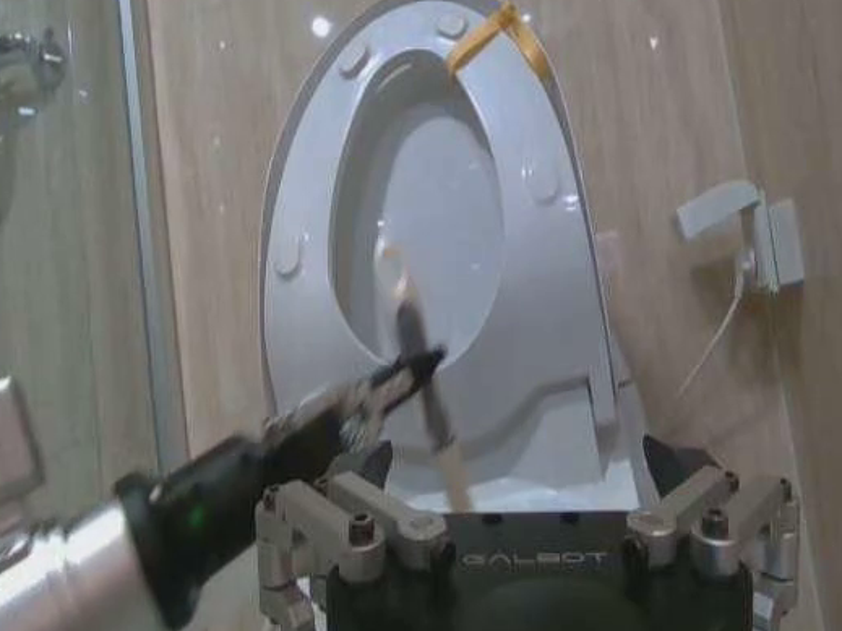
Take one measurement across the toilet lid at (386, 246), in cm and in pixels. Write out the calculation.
Real size ≈ 37.1 cm
Edges: (262, 261), (588, 224)
Size in pixels = √((588 − 262)² + (261 − 224)²) = 328 px
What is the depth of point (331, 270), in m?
0.59
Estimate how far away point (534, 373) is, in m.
0.53
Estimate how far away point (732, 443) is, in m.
0.78
